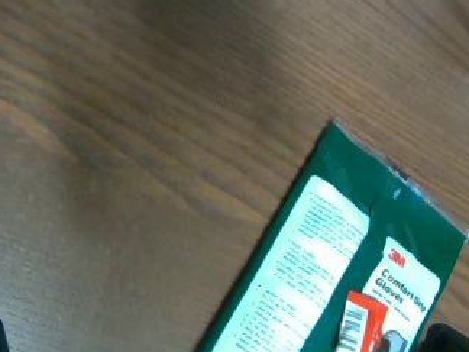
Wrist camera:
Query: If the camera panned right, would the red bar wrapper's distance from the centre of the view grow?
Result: no
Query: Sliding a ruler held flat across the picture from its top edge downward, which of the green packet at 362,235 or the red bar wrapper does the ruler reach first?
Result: the green packet
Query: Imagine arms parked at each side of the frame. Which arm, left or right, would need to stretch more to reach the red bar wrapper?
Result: left
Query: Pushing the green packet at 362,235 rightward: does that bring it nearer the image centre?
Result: no
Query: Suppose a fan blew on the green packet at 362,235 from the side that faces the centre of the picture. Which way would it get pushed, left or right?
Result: right
